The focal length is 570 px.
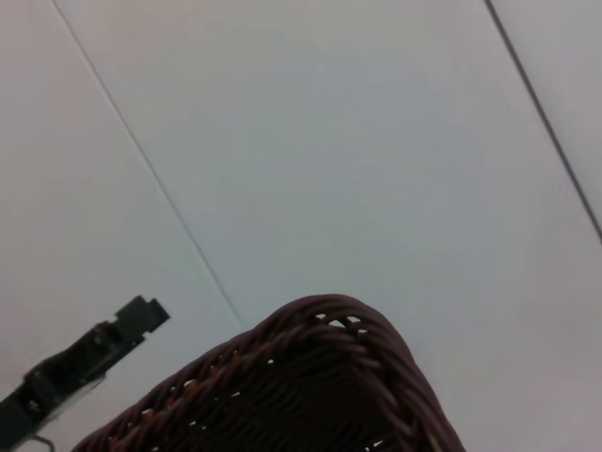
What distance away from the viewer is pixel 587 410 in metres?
0.424

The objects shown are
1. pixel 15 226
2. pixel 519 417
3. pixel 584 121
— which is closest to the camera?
pixel 584 121

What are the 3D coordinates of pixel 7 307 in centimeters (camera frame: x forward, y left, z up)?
(87.4, 45.6, -12.2)

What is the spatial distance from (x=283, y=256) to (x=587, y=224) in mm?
258

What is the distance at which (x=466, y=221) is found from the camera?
416mm

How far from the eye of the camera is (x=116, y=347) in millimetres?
339

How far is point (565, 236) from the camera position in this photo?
383 mm

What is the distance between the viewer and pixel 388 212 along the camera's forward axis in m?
0.448

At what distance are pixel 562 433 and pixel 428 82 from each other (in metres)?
0.286

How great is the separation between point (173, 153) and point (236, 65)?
0.125 metres

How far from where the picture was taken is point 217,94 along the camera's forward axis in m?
0.498

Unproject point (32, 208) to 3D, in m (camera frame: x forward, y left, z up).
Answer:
(0.727, 0.347, 0.024)

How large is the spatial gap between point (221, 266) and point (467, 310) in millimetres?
252

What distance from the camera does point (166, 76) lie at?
0.524 m

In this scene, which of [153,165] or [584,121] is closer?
[584,121]

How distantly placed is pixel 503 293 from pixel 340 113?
0.597 feet

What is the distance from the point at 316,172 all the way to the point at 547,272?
0.627ft

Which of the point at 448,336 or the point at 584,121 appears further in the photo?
the point at 448,336

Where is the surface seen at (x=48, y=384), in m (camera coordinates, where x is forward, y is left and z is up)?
(0.327, 0.147, -0.089)

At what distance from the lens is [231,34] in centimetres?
46.6

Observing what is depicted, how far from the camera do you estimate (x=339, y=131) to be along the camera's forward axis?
0.444 m

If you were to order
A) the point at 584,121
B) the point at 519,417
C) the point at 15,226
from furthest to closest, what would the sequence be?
the point at 15,226, the point at 519,417, the point at 584,121

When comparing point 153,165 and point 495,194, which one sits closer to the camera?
point 495,194
